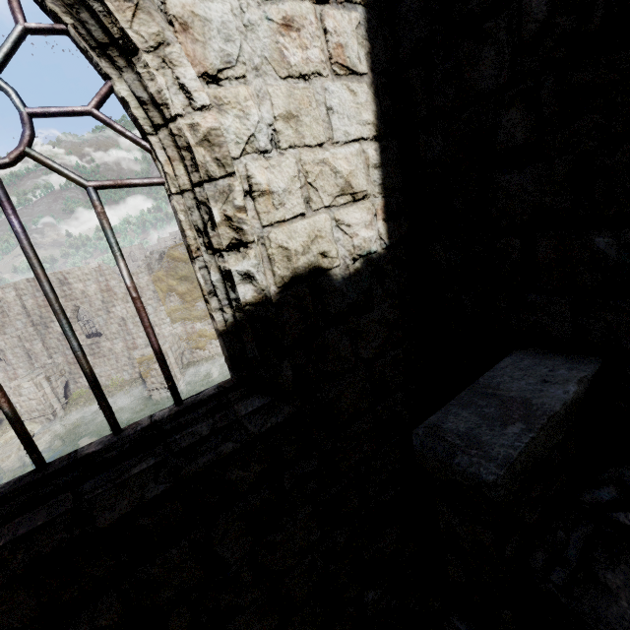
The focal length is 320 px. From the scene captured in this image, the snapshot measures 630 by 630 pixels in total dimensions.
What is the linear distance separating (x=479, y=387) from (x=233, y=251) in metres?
1.71

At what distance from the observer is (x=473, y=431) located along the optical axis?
5.28 ft

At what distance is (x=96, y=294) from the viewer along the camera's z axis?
24.7m

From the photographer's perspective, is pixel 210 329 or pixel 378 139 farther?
pixel 210 329

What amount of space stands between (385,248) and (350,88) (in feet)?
3.82

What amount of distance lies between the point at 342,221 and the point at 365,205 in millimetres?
268

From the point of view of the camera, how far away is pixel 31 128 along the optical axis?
5.00ft

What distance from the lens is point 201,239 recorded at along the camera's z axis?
1903 mm

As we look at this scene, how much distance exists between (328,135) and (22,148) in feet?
5.56

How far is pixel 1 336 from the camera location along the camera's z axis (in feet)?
81.9

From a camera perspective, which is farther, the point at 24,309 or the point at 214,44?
the point at 24,309

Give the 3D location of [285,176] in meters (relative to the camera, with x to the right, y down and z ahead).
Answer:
(-0.19, -0.90, 2.04)

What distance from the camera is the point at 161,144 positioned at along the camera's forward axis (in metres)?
1.76

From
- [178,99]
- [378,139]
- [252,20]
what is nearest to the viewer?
[178,99]

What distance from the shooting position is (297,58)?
199 centimetres

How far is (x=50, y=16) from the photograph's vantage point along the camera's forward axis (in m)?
1.54

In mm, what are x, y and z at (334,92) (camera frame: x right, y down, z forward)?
(132, -1529, 2160)

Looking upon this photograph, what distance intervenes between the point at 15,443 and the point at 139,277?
45.6 ft

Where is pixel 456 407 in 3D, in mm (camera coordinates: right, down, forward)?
(815, 531, 1818)

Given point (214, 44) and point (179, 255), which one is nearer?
point (214, 44)

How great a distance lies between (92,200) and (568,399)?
2758 millimetres

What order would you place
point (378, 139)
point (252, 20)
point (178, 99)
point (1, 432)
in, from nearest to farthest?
1. point (178, 99)
2. point (252, 20)
3. point (378, 139)
4. point (1, 432)

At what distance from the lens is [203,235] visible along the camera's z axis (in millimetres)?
1898
